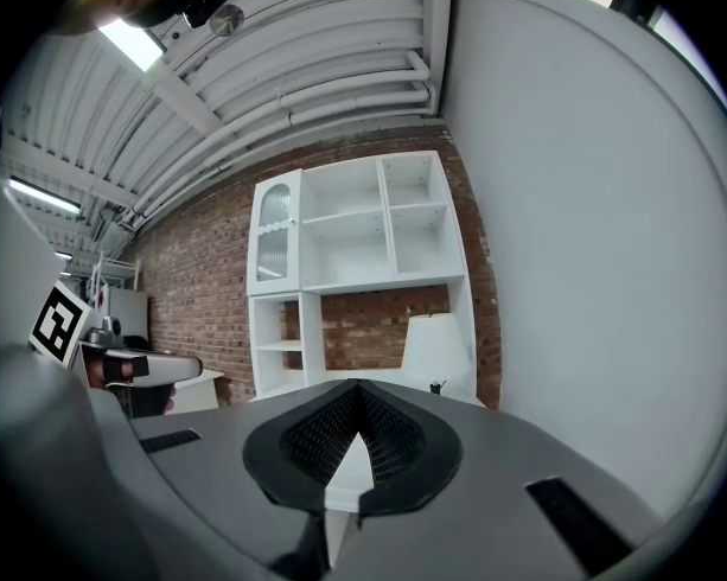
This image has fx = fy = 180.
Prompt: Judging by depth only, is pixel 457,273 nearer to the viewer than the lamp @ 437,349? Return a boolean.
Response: false

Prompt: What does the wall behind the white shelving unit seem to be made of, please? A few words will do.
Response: Reddish-brown brick

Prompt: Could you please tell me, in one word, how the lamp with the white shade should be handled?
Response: Gently

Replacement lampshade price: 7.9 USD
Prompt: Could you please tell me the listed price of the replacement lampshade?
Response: The replacement lampshade is listed at 7.9 USD.

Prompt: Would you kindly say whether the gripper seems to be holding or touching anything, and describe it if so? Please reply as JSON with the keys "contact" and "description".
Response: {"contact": "unclear", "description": "a pale, pointed shape is visible between the black jaws, but it may just be something seen through the gap"}

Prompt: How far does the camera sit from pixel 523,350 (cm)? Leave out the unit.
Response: 66.3

